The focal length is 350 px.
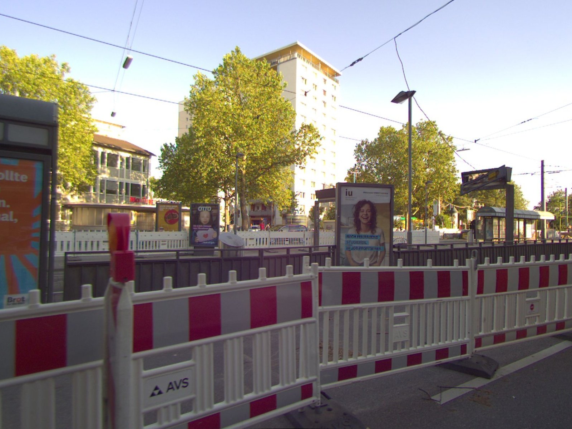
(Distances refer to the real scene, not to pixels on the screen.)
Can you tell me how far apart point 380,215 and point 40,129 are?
6261 mm

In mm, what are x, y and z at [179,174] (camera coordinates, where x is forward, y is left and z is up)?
(48982, 14664, 5204)

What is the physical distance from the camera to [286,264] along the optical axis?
6619 mm

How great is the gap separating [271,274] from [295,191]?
5778 cm

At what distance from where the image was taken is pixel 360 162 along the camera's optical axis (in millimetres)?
60396

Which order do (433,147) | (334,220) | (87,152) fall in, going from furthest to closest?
(433,147)
(87,152)
(334,220)

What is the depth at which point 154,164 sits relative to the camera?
4485 centimetres

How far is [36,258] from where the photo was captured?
4.27m

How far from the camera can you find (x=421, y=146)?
159 ft

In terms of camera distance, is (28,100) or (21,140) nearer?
(21,140)

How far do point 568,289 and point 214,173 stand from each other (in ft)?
116

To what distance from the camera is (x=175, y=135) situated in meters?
43.1

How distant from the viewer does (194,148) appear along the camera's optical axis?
136 ft

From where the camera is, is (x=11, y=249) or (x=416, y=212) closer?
(x=11, y=249)

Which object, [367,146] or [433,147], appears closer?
[433,147]

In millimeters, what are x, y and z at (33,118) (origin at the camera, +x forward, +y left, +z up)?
(4356, 3060, 1111)

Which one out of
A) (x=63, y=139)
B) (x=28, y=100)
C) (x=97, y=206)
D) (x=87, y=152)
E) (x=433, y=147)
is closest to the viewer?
(x=28, y=100)

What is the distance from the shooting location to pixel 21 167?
4.25m

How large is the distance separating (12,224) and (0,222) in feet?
0.35

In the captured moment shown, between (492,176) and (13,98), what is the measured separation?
12.3m

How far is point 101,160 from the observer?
4943cm

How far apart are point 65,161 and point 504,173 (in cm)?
3883

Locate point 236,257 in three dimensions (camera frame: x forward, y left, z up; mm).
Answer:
(5829, 804, -677)
